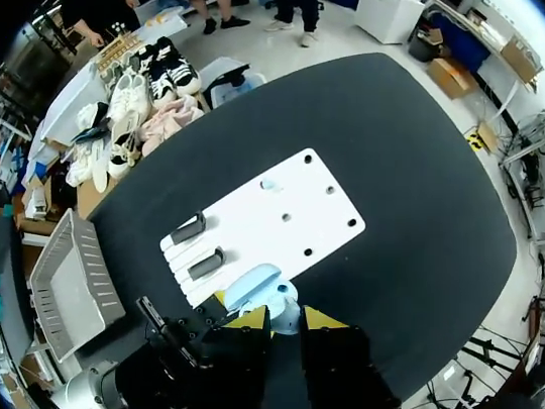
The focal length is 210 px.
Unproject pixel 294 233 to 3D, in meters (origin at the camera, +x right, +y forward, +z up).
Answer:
(0.032, 0.309, -0.043)

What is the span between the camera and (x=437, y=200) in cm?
31.5

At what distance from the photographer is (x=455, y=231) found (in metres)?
0.30

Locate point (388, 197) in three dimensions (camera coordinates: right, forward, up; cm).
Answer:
(19.3, 32.1, 1.6)

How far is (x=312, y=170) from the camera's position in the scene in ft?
1.09

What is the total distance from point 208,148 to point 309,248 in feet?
0.80

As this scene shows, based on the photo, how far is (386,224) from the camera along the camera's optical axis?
0.31 m

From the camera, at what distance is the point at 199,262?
0.933 feet

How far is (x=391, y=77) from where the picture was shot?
392 mm

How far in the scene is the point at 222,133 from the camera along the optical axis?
0.37 meters

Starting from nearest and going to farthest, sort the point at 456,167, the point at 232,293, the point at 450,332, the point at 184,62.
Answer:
1. the point at 232,293
2. the point at 450,332
3. the point at 456,167
4. the point at 184,62

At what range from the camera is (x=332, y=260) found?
0.994ft

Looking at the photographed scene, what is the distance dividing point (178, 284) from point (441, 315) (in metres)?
0.48

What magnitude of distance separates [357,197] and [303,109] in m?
0.19

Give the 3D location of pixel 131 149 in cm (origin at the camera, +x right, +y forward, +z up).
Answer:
(-50.2, 62.4, 20.7)

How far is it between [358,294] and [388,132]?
0.30 metres

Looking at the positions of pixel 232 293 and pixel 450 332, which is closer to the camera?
pixel 232 293

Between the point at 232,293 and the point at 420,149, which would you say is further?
the point at 420,149

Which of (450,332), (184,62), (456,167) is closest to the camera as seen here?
(450,332)

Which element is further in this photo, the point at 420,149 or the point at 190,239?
the point at 420,149

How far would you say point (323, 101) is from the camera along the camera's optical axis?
0.38 meters

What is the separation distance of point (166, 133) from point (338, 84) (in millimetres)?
501

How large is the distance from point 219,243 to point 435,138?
1.563 feet
